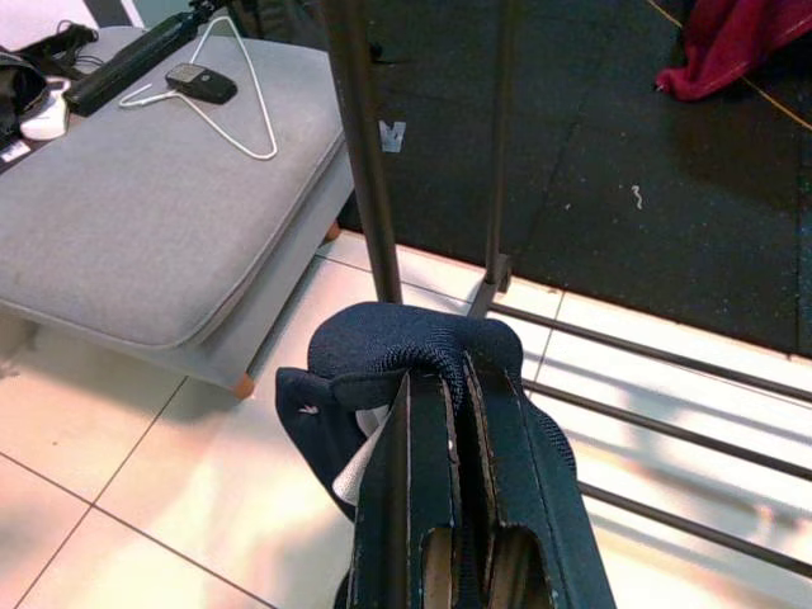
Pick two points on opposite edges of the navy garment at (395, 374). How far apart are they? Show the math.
Actual size: about 5.7 cm
Endpoints: (300, 451), (467, 317)
Size in the image = sqrt((467 - 300)^2 + (451 - 317)^2) = 214 px
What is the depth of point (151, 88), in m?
0.769
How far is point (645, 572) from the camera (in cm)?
67.8
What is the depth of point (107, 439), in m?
0.849
